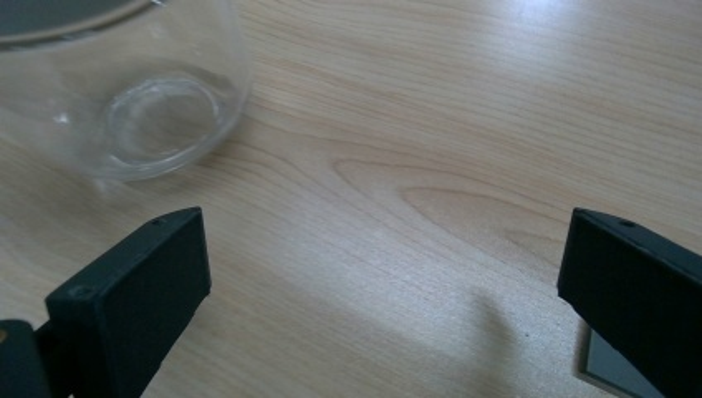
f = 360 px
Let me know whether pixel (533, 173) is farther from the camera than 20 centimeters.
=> no
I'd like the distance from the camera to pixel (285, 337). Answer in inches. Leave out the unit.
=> 4.3
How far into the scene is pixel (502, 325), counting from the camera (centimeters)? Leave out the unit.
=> 11.2
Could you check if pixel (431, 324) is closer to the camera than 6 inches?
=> yes
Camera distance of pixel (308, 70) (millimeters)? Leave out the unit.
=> 167
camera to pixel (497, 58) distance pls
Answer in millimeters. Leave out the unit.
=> 172
